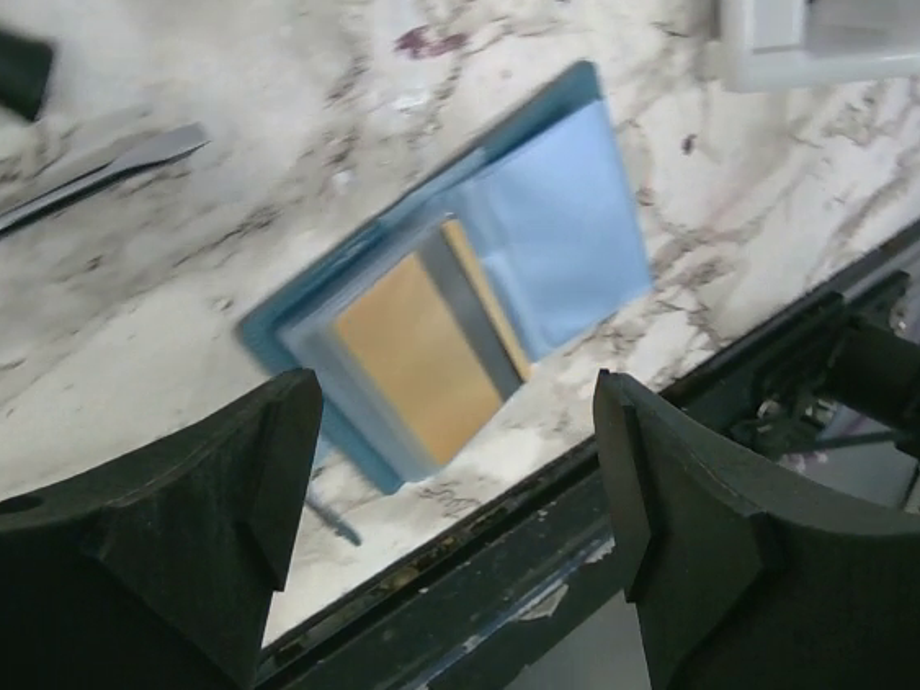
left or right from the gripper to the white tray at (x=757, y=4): Right.
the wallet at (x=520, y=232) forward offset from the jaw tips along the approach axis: 93 millimetres.
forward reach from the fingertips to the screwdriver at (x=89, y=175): 34 millimetres.
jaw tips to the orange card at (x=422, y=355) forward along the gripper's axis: 51 millimetres.
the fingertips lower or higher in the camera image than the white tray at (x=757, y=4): Lower.
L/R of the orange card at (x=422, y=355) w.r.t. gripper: Left.
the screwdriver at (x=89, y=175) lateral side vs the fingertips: Left.
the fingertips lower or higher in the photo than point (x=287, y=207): Lower.
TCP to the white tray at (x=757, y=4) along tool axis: 159 millimetres.
